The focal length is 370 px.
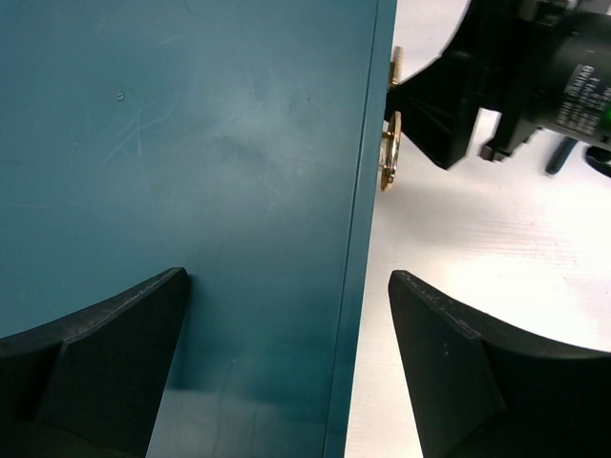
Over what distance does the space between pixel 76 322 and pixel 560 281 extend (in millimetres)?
418

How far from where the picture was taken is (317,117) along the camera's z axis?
15.1cm

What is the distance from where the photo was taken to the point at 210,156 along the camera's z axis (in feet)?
0.49

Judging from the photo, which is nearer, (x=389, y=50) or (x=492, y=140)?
(x=389, y=50)

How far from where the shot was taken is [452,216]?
0.38 metres

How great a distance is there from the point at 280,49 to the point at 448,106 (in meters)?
0.11

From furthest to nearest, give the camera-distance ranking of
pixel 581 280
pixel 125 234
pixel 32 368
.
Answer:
pixel 581 280 → pixel 125 234 → pixel 32 368

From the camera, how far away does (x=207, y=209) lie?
148 mm

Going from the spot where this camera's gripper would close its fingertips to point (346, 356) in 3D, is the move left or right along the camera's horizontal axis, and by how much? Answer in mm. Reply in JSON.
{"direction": "right", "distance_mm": 22}

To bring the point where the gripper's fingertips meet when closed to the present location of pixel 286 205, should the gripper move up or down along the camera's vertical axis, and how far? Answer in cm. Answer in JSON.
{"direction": "up", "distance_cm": 2.9}

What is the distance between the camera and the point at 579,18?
0.17 m

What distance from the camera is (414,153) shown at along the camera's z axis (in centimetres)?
38.3

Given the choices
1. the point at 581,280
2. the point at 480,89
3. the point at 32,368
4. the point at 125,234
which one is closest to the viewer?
the point at 32,368

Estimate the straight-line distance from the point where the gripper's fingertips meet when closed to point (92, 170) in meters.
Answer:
0.09

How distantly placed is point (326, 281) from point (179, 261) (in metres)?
0.06

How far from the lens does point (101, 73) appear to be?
0.507 ft

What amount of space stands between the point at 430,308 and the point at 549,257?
0.34 meters

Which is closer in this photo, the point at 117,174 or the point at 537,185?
the point at 117,174

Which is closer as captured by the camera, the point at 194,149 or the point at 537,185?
the point at 194,149

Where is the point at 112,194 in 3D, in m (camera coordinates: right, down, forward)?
(-0.076, -0.017, 0.150)

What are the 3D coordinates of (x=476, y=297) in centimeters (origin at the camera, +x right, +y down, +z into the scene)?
(17.4, 6.1, 36.7)

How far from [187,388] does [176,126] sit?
4.09 inches

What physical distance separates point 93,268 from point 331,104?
11.6cm

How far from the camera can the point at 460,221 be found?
0.38 meters

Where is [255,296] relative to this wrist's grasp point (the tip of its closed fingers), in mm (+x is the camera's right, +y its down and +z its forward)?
(-12, 6, -5)

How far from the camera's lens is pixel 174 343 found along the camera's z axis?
0.439 ft

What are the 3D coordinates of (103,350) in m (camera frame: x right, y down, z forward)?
(-0.046, 0.027, 0.086)
